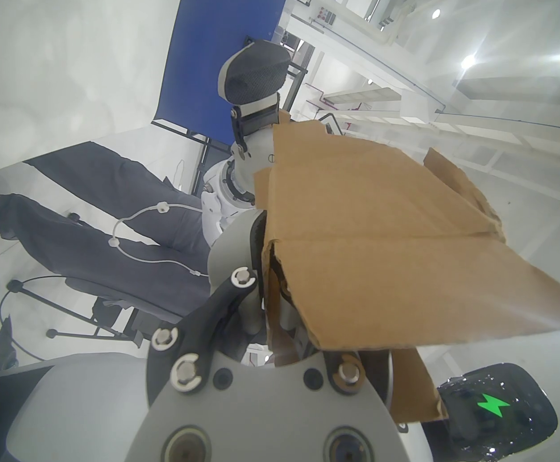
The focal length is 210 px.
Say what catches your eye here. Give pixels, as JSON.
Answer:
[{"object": "carton wall", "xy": [271, 281]}]

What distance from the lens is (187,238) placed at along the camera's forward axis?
649 mm

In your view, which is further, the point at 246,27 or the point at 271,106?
the point at 246,27

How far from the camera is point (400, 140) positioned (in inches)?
325.61

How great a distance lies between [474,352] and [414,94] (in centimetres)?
755.9

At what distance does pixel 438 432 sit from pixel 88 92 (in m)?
0.790

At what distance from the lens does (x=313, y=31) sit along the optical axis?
5350 mm

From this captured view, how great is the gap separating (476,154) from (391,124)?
329.2 cm

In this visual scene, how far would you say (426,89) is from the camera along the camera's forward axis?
21.192ft

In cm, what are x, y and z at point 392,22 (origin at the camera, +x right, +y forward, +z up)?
(311.4, 553.2, 573.3)

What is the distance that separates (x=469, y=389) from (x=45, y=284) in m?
1.835

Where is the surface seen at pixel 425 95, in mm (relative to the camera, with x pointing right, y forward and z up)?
(4651, 6686, 4328)

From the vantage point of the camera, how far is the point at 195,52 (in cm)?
51.2

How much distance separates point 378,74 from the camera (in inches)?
250.38

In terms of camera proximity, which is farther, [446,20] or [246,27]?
[446,20]

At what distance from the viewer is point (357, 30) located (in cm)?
549.4

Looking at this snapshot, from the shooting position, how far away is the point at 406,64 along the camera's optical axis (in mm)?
6064

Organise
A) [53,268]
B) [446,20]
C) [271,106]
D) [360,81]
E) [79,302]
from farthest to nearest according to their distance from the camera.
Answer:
1. [360,81]
2. [446,20]
3. [79,302]
4. [53,268]
5. [271,106]
